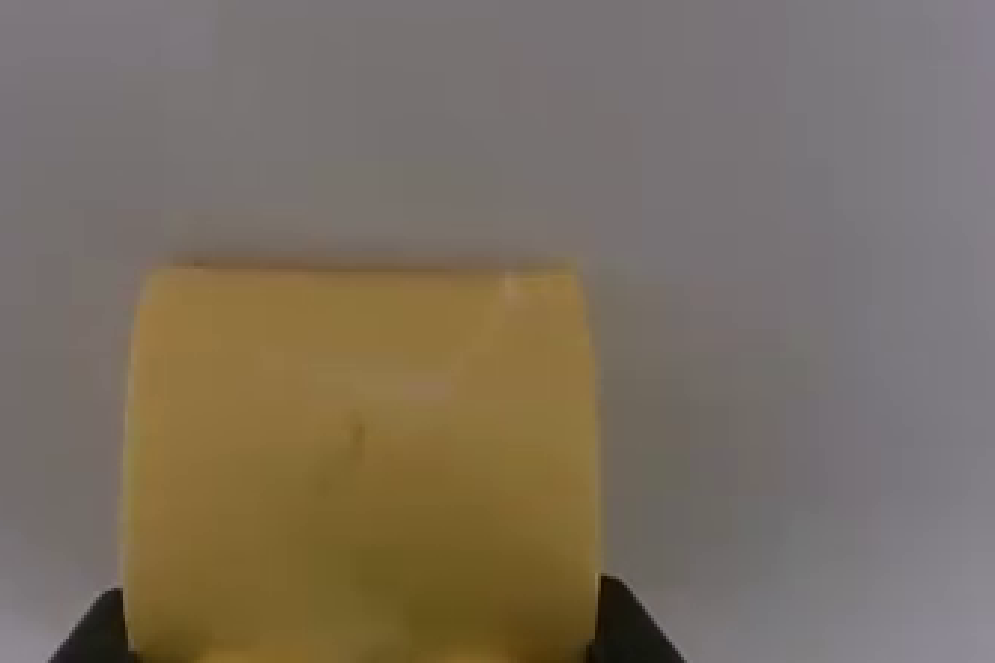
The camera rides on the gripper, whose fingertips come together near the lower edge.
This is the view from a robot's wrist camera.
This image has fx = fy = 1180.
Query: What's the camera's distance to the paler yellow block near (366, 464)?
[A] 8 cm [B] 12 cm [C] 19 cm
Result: [A] 8 cm
